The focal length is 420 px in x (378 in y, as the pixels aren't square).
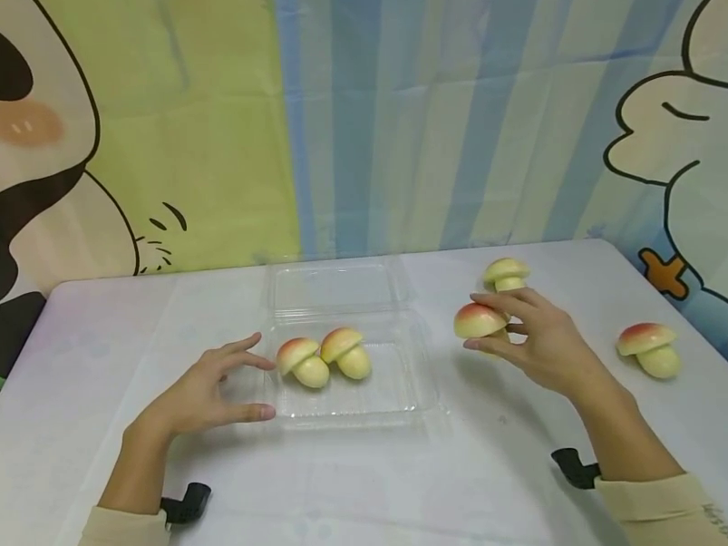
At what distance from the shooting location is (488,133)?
25.16 inches

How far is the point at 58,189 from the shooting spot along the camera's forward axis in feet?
1.871

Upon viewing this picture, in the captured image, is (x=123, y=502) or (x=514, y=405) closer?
(x=123, y=502)

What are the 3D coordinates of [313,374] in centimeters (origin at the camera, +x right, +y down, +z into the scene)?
(-6.7, 14.9, 55.8)

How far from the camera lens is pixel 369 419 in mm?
545

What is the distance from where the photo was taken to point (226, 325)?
0.627 meters

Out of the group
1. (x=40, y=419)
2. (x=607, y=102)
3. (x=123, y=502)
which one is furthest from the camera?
(x=607, y=102)

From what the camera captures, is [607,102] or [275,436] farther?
[607,102]

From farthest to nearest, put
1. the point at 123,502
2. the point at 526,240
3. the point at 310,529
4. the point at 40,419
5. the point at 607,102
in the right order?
the point at 526,240, the point at 607,102, the point at 40,419, the point at 310,529, the point at 123,502

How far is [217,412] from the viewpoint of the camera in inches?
17.19

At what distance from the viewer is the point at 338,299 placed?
2.237ft

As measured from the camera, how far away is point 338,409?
552mm

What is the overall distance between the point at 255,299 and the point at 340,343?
0.190 m

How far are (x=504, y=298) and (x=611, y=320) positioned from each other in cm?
25.6

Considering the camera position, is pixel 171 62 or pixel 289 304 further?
pixel 289 304

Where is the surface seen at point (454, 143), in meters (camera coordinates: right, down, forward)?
(0.127, -0.207, 0.635)

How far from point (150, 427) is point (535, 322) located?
16.48 inches

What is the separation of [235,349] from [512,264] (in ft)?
1.451

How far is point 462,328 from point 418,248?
0.885 ft

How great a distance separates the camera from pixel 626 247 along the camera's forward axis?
833 mm

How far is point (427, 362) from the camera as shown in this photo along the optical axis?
0.611m

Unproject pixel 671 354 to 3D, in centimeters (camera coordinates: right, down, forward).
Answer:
(39.0, 11.6, 61.5)

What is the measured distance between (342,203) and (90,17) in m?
0.409
